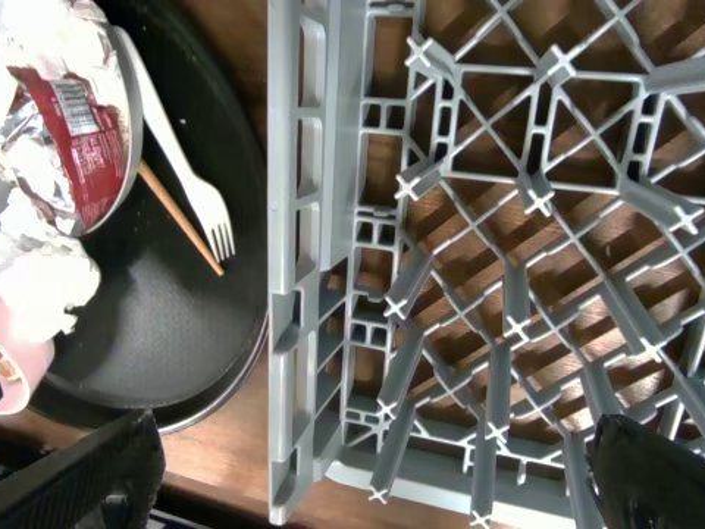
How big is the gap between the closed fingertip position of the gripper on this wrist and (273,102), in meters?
0.149

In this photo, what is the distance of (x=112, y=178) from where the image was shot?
308 mm

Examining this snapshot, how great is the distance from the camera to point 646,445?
0.250 feet

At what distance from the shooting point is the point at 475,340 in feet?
1.009

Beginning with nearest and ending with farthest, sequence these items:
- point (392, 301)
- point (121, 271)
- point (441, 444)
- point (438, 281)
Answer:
point (392, 301) → point (438, 281) → point (441, 444) → point (121, 271)

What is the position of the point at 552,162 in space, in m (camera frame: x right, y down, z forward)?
(0.106, -0.054, 0.245)

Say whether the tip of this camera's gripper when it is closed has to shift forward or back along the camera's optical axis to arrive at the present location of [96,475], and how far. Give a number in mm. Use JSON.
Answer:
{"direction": "back", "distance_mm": 19}

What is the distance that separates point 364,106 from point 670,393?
24.2 cm

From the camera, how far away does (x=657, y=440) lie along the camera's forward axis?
0.249ft

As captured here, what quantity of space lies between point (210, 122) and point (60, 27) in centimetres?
9.2

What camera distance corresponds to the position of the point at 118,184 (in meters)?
0.313

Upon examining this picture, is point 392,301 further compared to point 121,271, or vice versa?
point 121,271

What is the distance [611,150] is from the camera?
0.243 m

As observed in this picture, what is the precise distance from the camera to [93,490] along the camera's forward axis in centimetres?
7.5

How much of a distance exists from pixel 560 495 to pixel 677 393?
104 mm

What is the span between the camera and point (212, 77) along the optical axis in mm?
297

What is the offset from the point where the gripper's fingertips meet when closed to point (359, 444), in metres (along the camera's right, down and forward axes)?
(0.000, 0.095, 0.248)

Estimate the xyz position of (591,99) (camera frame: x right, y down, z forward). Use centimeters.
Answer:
(12.5, -8.6, 24.1)

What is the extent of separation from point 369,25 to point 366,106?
42 millimetres

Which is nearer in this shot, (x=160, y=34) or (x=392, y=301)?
(x=392, y=301)

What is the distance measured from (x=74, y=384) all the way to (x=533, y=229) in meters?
0.403

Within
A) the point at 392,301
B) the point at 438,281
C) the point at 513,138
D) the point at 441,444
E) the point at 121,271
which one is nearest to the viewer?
the point at 392,301

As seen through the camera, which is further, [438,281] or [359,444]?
[359,444]

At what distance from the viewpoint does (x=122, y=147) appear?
30.3cm

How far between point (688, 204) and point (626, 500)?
13.8 centimetres

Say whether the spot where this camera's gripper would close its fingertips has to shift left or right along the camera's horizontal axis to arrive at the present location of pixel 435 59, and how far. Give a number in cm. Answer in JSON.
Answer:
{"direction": "right", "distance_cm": 3.1}

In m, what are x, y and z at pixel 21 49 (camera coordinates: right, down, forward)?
(-0.189, -0.123, 0.280)
